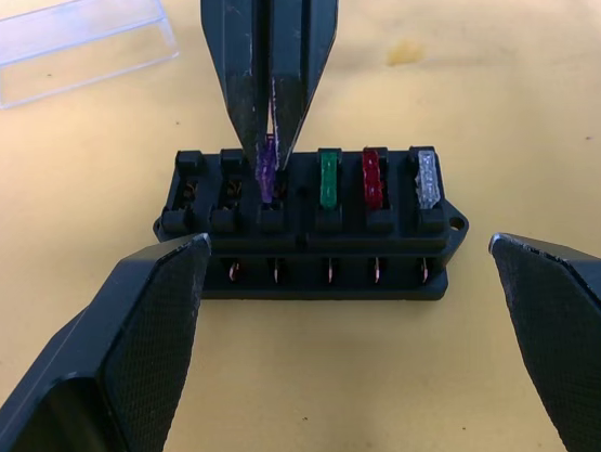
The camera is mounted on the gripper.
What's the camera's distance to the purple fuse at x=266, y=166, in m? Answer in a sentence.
The purple fuse at x=266, y=166 sits about 0.126 m away.
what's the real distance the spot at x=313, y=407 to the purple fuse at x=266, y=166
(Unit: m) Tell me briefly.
About 0.071 m.
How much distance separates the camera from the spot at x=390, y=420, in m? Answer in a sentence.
The camera is 0.120 m from the spot at x=390, y=420.
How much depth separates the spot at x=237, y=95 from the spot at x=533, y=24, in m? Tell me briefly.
By about 0.088 m.
